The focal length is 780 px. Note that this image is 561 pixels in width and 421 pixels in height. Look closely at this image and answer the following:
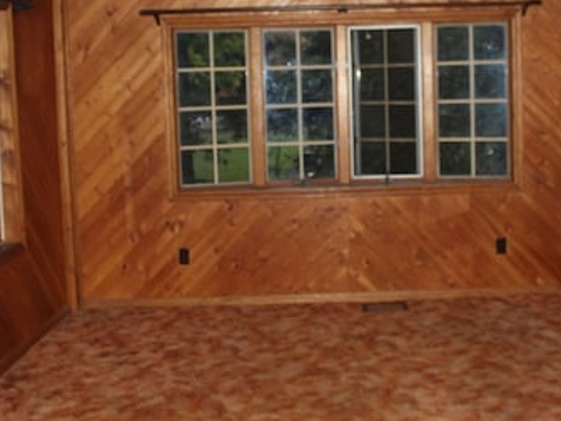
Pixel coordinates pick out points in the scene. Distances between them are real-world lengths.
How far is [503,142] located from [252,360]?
2618mm

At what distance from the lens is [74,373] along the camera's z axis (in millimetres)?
4769

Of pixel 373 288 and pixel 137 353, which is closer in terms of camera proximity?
pixel 137 353

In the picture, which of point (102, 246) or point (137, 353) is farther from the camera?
point (102, 246)

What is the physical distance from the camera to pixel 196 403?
166 inches

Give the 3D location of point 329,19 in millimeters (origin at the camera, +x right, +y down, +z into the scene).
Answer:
(367, -1428, 5750)

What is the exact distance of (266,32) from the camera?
19.4ft

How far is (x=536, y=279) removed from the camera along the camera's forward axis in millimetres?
5956

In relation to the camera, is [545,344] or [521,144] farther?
[521,144]

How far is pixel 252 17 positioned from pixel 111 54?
110 centimetres

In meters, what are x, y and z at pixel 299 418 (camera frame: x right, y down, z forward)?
(0.10, 1.02, 3.94)

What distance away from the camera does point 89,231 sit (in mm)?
6067

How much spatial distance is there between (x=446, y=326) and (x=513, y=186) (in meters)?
1.30

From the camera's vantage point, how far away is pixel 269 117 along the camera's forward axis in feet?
19.8

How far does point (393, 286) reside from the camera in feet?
19.7

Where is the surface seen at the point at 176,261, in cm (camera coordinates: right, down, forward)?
(-79, 38, 605)

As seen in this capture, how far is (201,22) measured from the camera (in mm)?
5790

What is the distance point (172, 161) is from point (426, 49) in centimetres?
210

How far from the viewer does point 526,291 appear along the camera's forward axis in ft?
19.6

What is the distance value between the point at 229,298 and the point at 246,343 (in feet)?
3.11

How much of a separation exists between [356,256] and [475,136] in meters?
1.31
